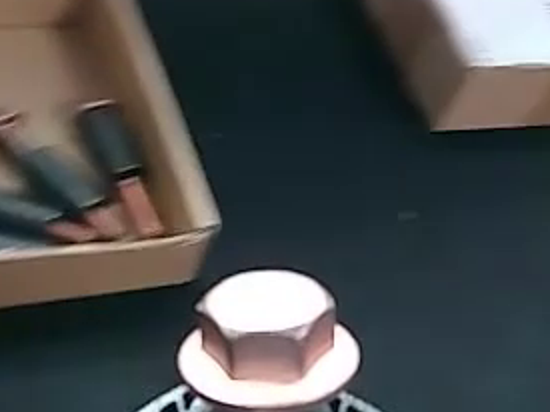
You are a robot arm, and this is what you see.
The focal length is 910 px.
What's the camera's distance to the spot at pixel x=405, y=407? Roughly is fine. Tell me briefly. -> The range from the camera to the spot at pixel x=405, y=407 is 43 centimetres.
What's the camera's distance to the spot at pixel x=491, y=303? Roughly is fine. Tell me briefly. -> The range from the camera to the spot at pixel x=491, y=303 is 49 centimetres.
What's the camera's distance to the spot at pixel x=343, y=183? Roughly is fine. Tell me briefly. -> The range from the camera to the spot at pixel x=343, y=183 is 51 centimetres.
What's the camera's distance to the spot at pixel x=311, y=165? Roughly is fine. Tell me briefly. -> The range from the camera to the spot at pixel x=311, y=165 is 51 centimetres.
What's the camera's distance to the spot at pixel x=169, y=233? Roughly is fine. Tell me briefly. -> The range from the camera to the spot at pixel x=169, y=233 is 44 centimetres.
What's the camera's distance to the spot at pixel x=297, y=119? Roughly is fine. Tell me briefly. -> The range from the camera to the spot at pixel x=297, y=119 is 53 centimetres.
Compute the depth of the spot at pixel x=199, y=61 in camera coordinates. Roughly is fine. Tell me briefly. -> Measured from the camera, the spot at pixel x=199, y=61 is 54 centimetres away.
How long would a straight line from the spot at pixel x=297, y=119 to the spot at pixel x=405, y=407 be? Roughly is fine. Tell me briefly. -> The distance from the spot at pixel x=297, y=119 to the spot at pixel x=405, y=407 is 19 centimetres.
